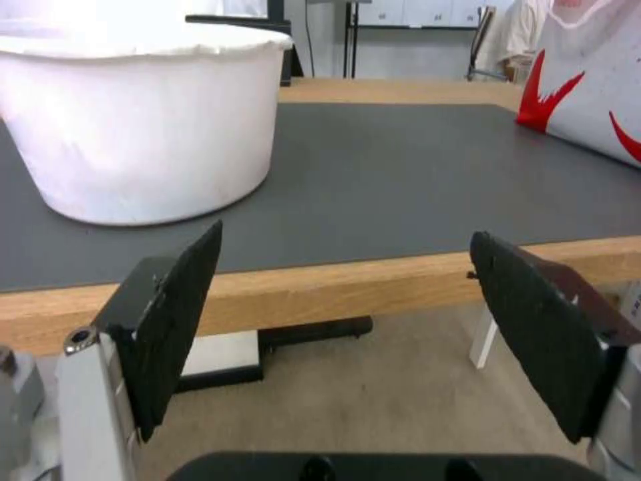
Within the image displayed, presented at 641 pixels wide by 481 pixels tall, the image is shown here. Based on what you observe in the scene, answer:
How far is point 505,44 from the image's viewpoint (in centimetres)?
189.3

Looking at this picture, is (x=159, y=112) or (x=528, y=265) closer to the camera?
(x=528, y=265)

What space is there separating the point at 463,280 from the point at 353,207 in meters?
0.098

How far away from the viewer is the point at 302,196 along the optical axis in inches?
11.63

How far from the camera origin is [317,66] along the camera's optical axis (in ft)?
9.670

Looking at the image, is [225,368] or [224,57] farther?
[225,368]

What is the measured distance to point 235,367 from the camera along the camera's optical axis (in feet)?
3.668

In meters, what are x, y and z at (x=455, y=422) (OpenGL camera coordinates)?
(0.448, -0.439, -1.064)

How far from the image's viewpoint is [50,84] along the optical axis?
0.187 meters

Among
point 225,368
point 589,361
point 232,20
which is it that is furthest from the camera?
point 225,368

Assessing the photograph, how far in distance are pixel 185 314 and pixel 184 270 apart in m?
0.010

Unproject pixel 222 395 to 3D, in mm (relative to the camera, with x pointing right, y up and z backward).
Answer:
(-328, -381, -1096)

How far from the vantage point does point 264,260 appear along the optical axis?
222mm

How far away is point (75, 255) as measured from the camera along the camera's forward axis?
8.36 inches

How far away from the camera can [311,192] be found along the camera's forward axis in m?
0.301

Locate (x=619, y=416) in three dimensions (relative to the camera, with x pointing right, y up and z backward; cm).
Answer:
(6.5, -2.8, -7.0)

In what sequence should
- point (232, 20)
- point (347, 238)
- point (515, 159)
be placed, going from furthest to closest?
point (232, 20)
point (515, 159)
point (347, 238)

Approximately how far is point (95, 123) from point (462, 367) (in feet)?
4.249

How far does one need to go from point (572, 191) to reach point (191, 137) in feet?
1.213

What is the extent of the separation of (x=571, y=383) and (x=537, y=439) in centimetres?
123.6

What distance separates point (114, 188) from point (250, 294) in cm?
11.2

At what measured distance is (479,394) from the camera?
1142mm

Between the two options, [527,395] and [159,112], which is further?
[527,395]
